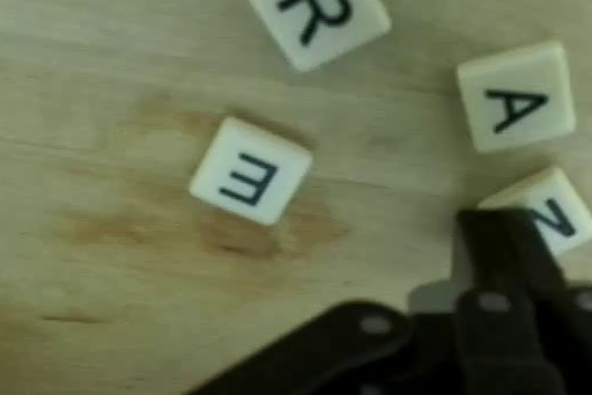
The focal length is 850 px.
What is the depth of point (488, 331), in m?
0.119
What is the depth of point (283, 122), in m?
0.162
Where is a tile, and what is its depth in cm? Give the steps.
Position in the image: (517, 96)
Opposite edges: (463, 111), (570, 85)
Apparent span = sqrt((570 - 463)^2 + (111 - 85)^2) = 110 px
True span ≈ 1.9 cm
Depth = focal length * true span / apparent span = 850 * 1.9 / 110 = 14.7 cm
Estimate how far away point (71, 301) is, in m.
0.191
